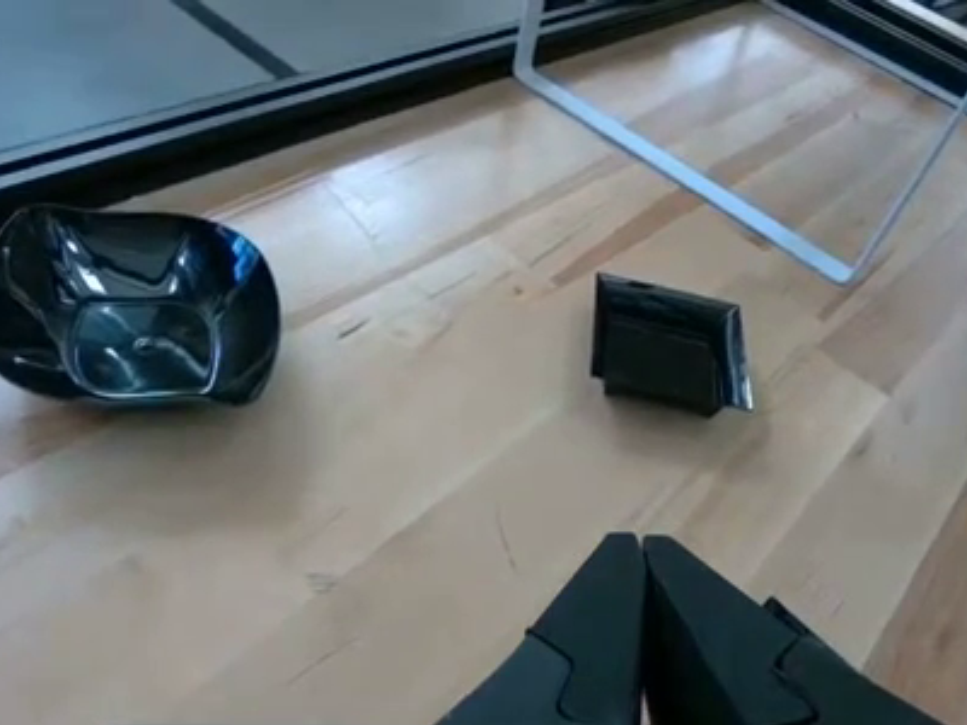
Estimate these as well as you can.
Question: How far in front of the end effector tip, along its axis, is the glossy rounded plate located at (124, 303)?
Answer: 15.5 cm

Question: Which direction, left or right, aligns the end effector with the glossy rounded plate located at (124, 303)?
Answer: left

